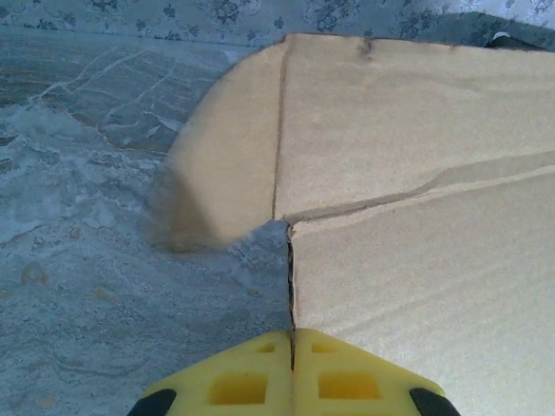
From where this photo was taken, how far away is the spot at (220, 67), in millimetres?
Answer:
371 millimetres
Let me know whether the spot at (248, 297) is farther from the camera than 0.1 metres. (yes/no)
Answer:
yes
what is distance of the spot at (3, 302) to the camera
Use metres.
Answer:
0.219 metres
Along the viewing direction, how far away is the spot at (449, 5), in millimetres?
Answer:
440 millimetres
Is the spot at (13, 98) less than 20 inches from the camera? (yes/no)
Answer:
yes
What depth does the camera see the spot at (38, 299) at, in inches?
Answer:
8.8 inches
